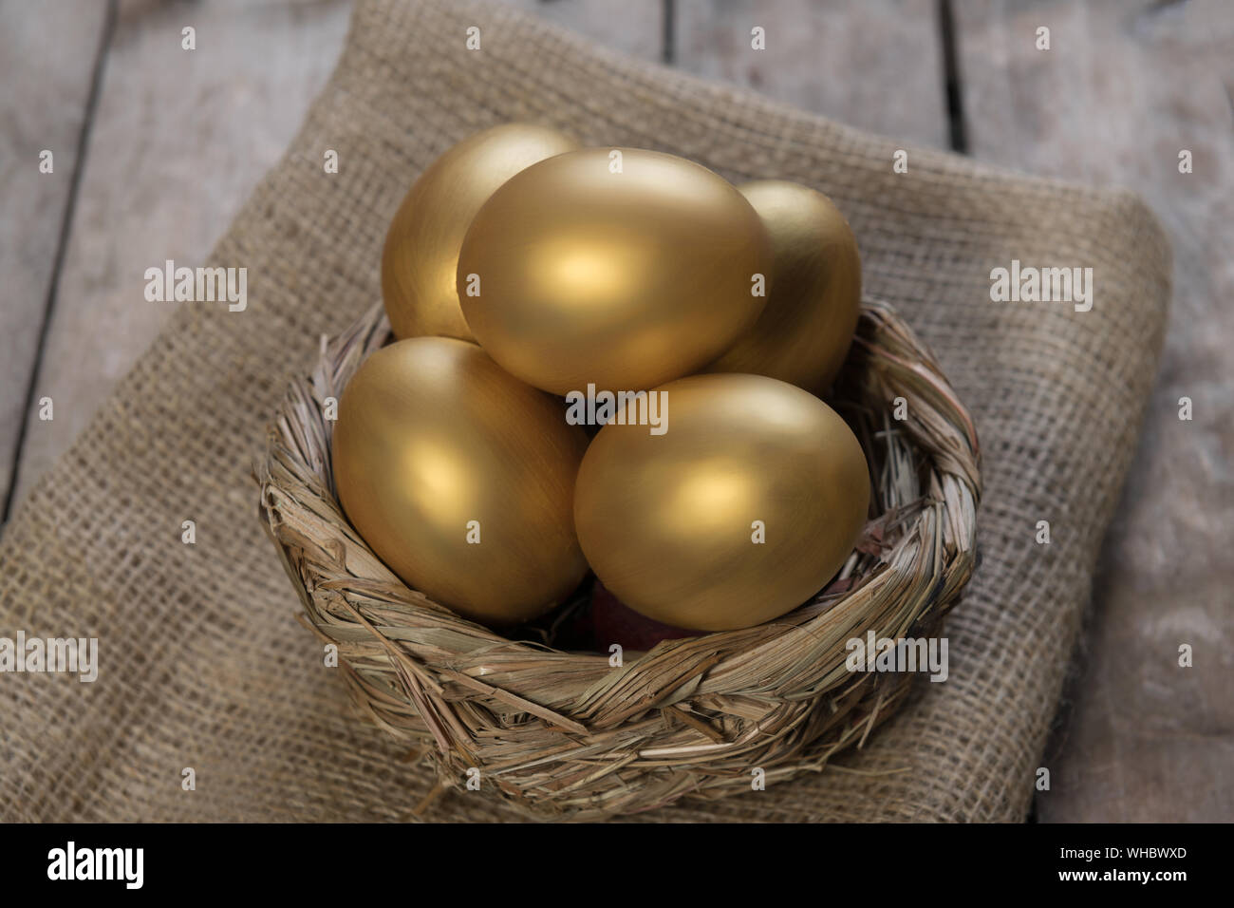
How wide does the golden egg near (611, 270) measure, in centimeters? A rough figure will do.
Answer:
4
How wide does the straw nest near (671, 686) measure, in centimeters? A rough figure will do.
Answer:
12
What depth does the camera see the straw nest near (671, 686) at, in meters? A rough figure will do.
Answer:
0.32
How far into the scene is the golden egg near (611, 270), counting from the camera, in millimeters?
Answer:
315
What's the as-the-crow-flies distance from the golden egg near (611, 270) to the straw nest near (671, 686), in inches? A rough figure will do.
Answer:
3
